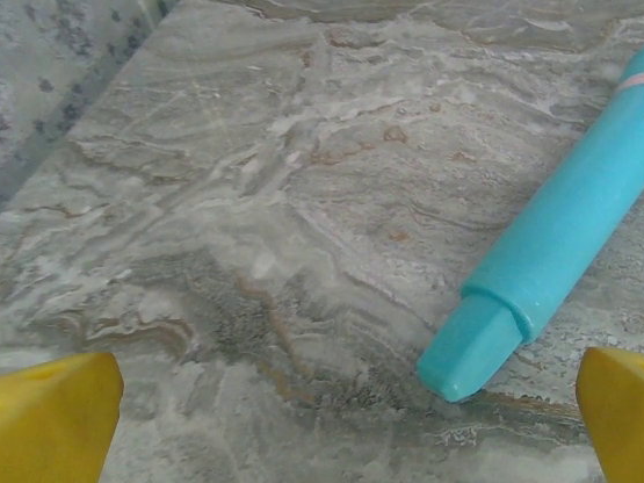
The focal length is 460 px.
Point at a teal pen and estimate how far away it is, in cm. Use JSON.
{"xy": [577, 228], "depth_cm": 17.0}
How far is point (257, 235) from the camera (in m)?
0.233
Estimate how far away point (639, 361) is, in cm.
8.1
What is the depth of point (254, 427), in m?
0.169
